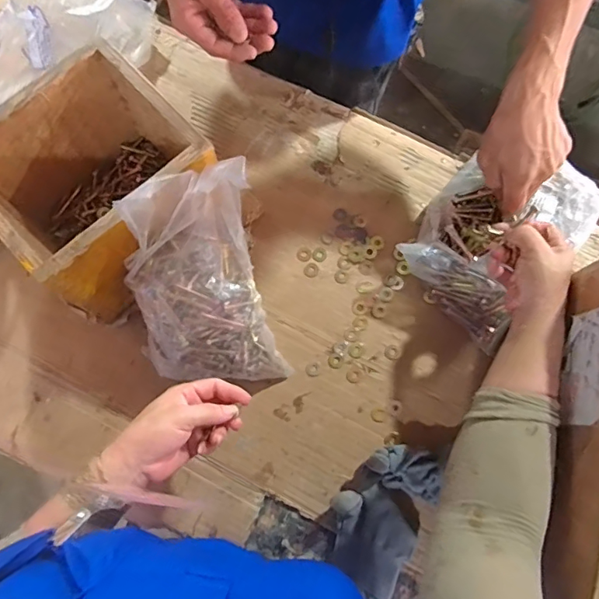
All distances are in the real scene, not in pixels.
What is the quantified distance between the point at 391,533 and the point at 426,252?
32.4 centimetres

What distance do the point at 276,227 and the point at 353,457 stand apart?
0.31 meters

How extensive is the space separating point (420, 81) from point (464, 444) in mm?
1600

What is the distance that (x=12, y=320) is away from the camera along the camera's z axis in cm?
59.5

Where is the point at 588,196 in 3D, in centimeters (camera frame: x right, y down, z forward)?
(36.5, -12.9, 59.4)

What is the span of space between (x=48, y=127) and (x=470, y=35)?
179.0cm

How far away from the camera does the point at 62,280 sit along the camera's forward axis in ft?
1.46

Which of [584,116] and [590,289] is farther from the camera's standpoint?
[584,116]

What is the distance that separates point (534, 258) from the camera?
0.46m

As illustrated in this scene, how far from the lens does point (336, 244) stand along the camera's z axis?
630 mm

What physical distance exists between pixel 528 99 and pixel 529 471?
1.201ft

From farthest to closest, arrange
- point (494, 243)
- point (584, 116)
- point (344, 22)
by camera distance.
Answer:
point (584, 116) > point (344, 22) > point (494, 243)

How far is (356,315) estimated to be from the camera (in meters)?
0.60

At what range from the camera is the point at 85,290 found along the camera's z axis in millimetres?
495

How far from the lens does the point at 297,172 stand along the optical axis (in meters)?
0.65

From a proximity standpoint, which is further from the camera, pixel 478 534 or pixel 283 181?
pixel 283 181

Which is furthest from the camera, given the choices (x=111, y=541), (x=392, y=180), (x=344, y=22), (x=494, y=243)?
(x=392, y=180)

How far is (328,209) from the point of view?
2.108 feet

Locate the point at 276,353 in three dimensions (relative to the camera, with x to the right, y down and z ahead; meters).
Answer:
(-0.028, 0.066, 0.565)

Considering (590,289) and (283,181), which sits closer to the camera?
(590,289)

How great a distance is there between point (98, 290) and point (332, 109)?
416mm

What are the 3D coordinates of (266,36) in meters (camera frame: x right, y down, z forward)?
(-0.036, -0.288, 0.517)

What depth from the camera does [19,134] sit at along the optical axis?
49.2cm
